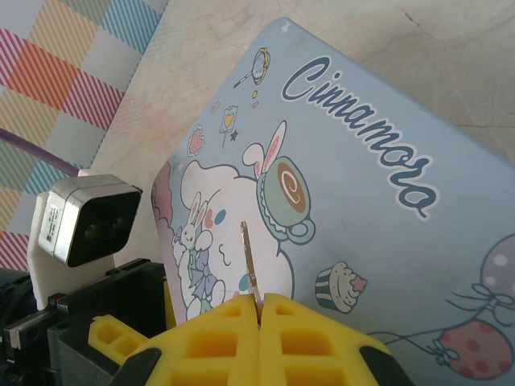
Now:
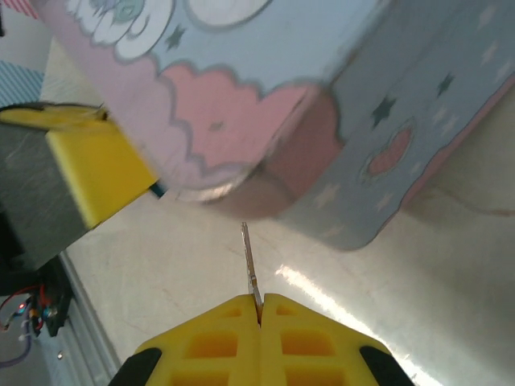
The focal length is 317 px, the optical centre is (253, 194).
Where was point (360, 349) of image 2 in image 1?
on the gripper
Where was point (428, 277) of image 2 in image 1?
out of view
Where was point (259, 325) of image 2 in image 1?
on the gripper
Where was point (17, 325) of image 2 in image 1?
out of view
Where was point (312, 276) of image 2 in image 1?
out of view
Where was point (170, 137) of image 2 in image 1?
moved
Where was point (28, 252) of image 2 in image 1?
out of view
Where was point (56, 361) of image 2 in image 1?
out of view
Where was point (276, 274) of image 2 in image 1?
out of view
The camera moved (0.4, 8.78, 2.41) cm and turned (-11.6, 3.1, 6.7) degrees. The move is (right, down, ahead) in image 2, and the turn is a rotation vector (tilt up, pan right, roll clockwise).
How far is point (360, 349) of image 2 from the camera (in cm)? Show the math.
In image 1: it moves with the camera, so can't triangulate
Depth by eye ≈ 6.2 cm
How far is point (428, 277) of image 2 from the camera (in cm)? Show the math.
In image 1: out of view, so can't triangulate
Depth by eye ≈ 11.7 cm
